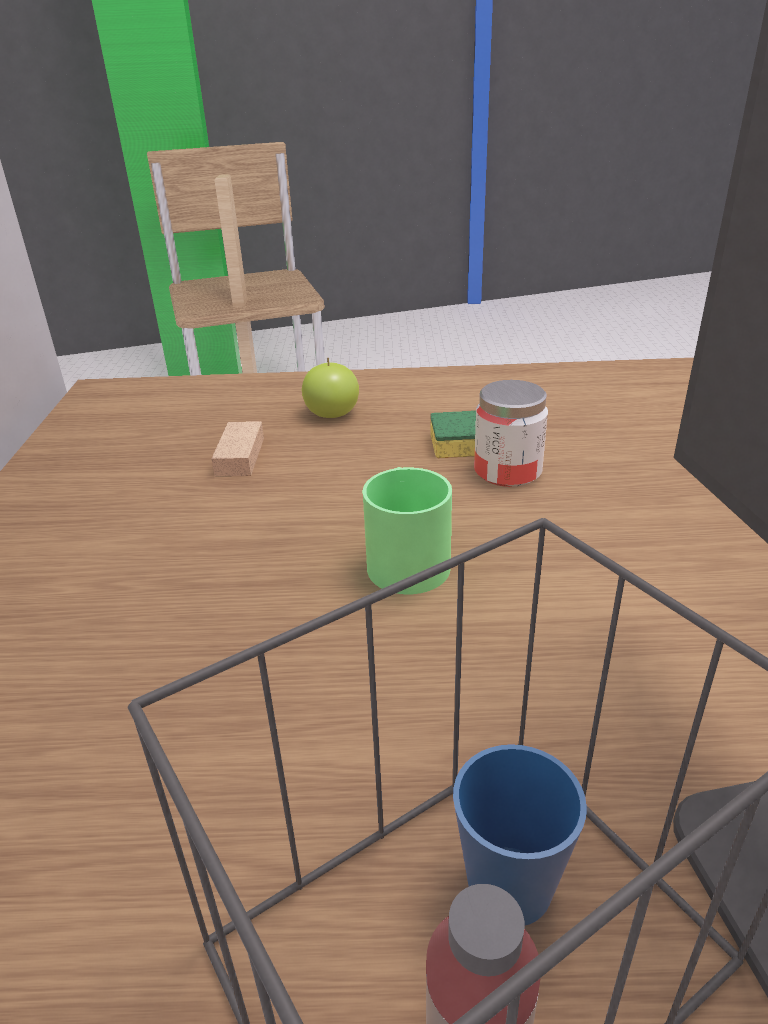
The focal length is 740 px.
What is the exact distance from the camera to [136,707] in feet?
0.96

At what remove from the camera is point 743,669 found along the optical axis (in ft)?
1.81

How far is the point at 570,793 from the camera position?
0.39m

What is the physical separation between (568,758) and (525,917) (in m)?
0.12

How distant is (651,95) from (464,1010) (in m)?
3.90

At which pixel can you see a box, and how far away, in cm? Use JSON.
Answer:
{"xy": [238, 449], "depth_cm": 82.3}

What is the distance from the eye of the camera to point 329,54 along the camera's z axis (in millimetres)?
2913

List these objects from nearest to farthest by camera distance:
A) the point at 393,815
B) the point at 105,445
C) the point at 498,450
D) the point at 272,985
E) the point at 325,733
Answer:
the point at 272,985, the point at 393,815, the point at 325,733, the point at 498,450, the point at 105,445

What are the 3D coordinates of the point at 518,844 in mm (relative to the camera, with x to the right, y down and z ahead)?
(78, 194, 432)

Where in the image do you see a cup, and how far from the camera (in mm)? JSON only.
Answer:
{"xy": [519, 820], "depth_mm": 424}

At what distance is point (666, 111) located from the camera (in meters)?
3.42

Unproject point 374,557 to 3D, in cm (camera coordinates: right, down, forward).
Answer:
(-0.8, 3.9, 63.5)

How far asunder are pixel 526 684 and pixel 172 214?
2.26 m

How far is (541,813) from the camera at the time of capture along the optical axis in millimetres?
413

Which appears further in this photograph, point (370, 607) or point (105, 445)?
point (105, 445)

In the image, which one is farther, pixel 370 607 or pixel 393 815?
pixel 393 815

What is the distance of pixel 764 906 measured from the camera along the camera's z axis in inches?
13.79

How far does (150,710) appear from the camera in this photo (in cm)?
53.8

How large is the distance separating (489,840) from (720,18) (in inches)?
156.52
